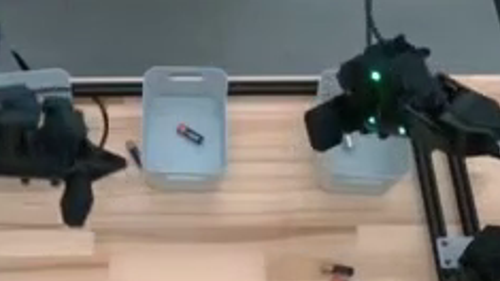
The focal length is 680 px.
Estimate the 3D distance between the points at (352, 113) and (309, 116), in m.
0.066
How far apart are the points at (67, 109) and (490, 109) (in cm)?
50.5
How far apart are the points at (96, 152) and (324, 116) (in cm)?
31.7
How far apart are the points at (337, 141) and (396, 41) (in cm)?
16.4
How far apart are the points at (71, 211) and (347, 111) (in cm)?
42.2
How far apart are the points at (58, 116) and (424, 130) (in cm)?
45.0
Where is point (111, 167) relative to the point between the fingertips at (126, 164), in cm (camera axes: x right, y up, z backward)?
-1.9, -0.4, 2.4
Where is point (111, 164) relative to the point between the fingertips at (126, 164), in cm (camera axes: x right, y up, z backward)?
-1.9, -0.1, 2.6
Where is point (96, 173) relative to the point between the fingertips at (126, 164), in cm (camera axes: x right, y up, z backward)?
-3.9, -1.2, 2.4
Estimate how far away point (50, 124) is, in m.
0.867
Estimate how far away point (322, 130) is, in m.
0.939
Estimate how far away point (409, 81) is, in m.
0.836
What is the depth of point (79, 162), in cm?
88.8
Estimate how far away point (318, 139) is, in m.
0.946
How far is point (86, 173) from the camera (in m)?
0.886
